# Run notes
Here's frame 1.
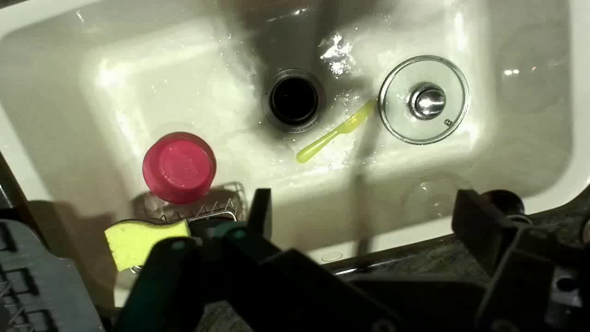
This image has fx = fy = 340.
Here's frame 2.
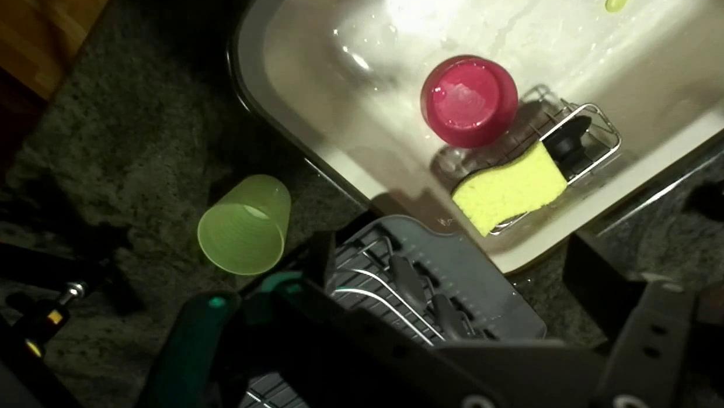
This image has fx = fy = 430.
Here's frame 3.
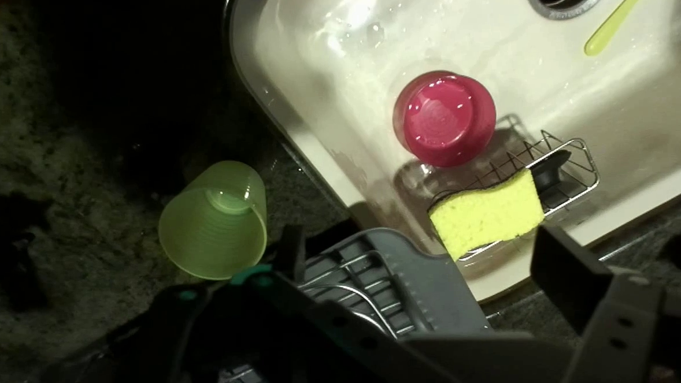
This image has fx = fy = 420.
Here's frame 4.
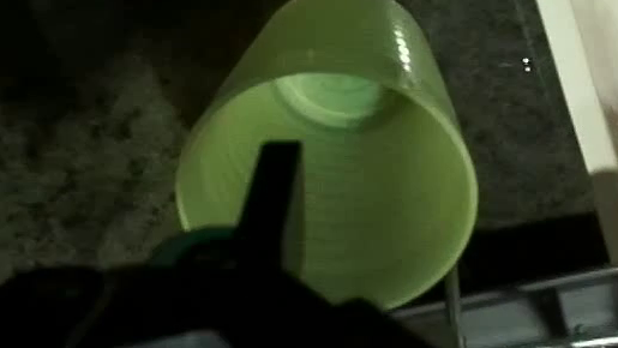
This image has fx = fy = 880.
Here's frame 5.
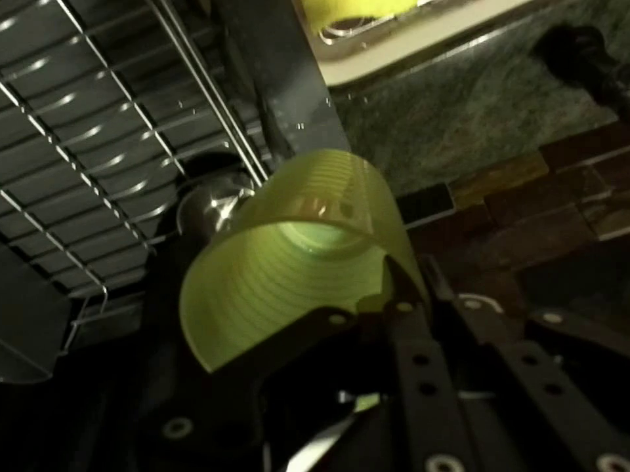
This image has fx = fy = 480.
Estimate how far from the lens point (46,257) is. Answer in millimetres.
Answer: around 538 millimetres
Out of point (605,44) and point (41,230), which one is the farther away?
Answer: point (41,230)
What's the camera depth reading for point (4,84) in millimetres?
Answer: around 405 millimetres
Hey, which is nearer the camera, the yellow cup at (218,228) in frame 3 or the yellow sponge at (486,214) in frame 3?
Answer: the yellow cup
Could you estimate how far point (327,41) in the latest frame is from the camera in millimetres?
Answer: around 484 millimetres
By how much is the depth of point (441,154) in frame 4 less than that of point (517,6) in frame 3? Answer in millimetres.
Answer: 295 millimetres
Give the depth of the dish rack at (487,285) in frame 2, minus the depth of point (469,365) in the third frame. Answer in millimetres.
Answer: 373 millimetres
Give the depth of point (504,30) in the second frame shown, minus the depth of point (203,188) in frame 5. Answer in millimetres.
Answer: 140 millimetres
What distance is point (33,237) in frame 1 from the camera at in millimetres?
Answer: around 398 millimetres
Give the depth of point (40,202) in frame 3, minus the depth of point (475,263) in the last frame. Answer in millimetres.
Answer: -63 millimetres
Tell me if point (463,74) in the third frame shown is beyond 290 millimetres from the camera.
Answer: yes
